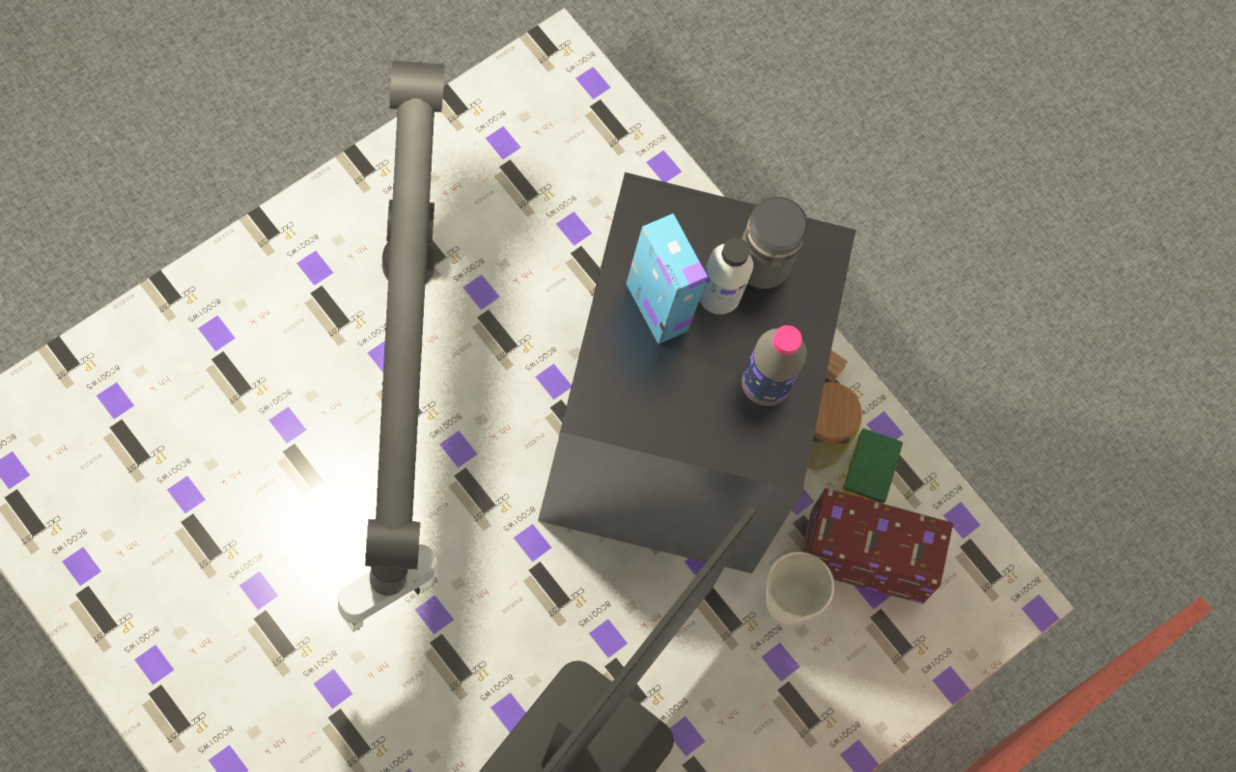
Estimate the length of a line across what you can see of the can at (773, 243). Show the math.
True size: about 6.4 cm
Edge pixels: (744, 230), (796, 254)
Apparent size = sqrt((796 - 744)^2 + (254 - 230)^2) = 57 px
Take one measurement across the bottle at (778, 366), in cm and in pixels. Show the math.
True size: about 5.4 cm
Edge pixels: (752, 354), (797, 376)
Apparent size = sqrt((797 - 752)^2 + (376 - 354)^2) = 50 px
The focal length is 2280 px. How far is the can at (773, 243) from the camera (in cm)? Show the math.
Depth = focal length * true size / apparent size = 2280 * 6.4 / 57 = 256.0 cm
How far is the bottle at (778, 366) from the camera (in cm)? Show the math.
Depth = focal length * true size / apparent size = 2280 * 5.4 / 50 = 246.2 cm
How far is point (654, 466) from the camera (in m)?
2.615
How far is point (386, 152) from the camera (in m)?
3.062
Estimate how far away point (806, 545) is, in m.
2.894
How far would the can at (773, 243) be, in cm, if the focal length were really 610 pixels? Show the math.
Depth = focal length * true size / apparent size = 610 * 6.4 / 57 = 68.5 cm
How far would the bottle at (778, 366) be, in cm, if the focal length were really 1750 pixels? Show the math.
Depth = focal length * true size / apparent size = 1750 * 5.4 / 50 = 189.0 cm
